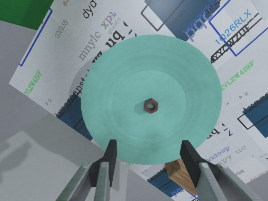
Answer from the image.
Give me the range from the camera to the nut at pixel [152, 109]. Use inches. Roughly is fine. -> Maybe 9 in.
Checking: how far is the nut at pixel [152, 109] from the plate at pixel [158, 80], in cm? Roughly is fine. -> Estimated: 6 cm.
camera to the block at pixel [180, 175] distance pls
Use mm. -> Its depth is about 262 mm.
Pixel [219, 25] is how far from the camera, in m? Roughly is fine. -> The depth is 0.20 m.
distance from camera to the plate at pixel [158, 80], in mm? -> About 228 mm from the camera.
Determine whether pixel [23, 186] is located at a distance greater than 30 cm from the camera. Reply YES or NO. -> YES
